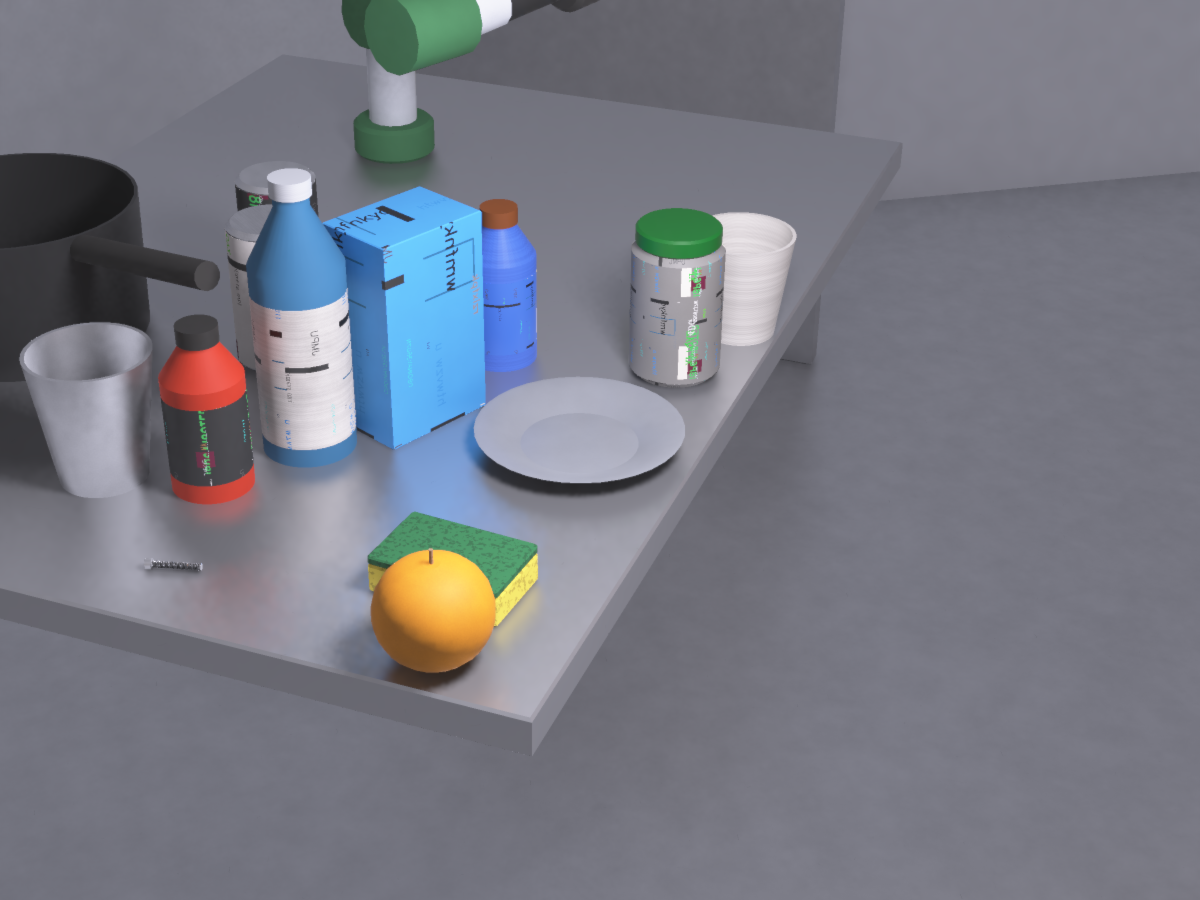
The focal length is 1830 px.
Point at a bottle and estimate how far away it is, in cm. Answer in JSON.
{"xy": [507, 289], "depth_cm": 143.7}
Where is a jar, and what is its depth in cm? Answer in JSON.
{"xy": [676, 297], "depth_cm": 140.7}
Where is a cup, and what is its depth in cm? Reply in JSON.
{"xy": [93, 411], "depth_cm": 125.8}
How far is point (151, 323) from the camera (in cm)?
154.0
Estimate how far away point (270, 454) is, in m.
1.352
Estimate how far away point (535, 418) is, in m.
1.399
